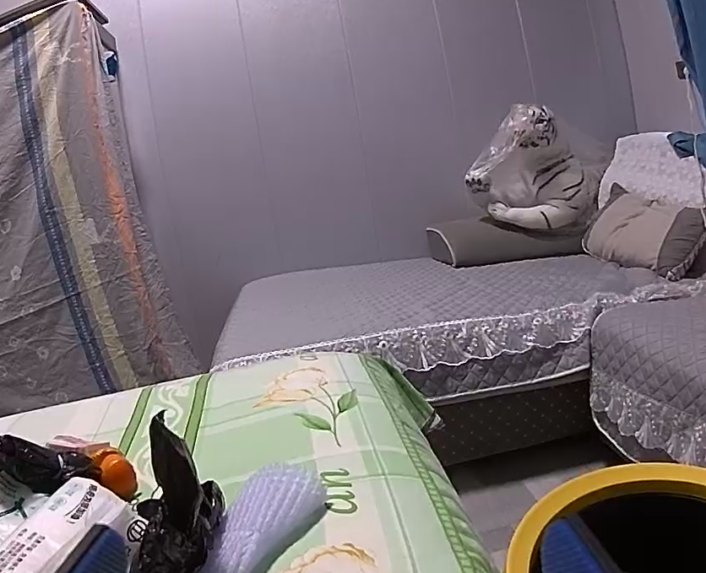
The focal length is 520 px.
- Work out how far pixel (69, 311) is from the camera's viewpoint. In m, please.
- Looks like 1.468 m.
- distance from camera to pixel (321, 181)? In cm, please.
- Around 206.9 cm.
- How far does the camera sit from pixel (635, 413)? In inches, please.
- 39.2 in.
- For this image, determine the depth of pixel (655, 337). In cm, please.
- About 98.7 cm.
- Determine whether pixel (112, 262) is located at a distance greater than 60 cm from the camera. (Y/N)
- Y.
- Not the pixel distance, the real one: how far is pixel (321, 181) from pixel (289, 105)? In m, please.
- I get 0.344 m.
